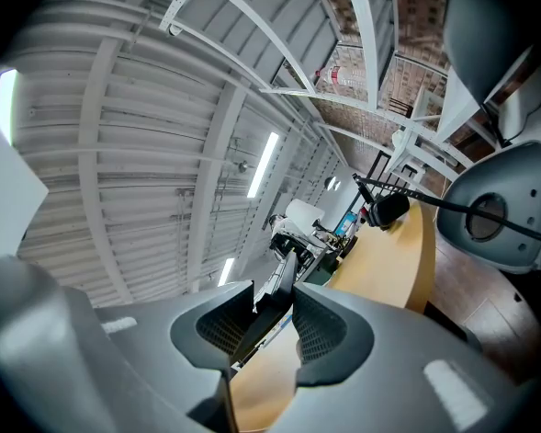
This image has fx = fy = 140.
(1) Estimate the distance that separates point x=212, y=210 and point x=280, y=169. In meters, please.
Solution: 1.834 m
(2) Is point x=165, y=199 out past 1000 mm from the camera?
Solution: Yes
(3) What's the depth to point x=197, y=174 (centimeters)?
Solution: 199.2 cm
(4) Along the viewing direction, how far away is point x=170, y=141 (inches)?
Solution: 57.1 in
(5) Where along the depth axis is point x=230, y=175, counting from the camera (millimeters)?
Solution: 2473 mm
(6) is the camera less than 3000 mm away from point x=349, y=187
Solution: No
